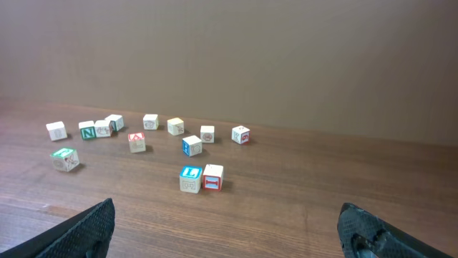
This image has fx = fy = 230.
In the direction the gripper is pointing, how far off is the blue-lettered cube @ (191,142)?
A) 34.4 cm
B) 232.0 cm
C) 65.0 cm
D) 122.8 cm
A) 34.4 cm
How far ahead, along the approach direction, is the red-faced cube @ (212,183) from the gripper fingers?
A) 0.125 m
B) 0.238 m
B) 0.238 m
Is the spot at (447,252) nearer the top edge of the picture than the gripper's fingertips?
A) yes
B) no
B) no
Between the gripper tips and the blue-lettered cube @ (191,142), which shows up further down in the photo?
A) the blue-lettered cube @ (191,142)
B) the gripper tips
B) the gripper tips
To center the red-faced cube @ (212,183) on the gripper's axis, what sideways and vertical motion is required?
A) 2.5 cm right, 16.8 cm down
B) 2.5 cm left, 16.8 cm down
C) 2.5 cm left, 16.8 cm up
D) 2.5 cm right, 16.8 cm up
B) 2.5 cm left, 16.8 cm down
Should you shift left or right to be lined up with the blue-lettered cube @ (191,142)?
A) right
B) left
B) left
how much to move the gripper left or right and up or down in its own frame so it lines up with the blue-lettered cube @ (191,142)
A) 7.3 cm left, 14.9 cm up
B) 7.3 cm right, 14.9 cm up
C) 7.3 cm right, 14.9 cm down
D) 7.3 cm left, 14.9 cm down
D) 7.3 cm left, 14.9 cm down
